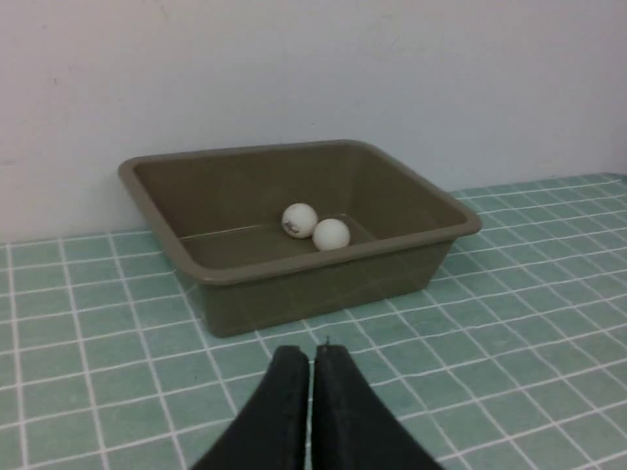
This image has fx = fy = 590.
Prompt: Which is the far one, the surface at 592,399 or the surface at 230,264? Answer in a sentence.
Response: I think the surface at 230,264.

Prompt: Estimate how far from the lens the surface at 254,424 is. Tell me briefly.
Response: Depth: 8.4 centimeters.

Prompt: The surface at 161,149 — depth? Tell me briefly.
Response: About 60.0 centimeters from the camera.

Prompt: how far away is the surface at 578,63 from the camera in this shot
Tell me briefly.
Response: Depth: 79.5 centimeters.

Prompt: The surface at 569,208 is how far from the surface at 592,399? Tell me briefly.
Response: Looks like 42.1 centimeters.

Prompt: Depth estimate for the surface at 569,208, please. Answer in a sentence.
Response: It's 85.7 centimeters away.

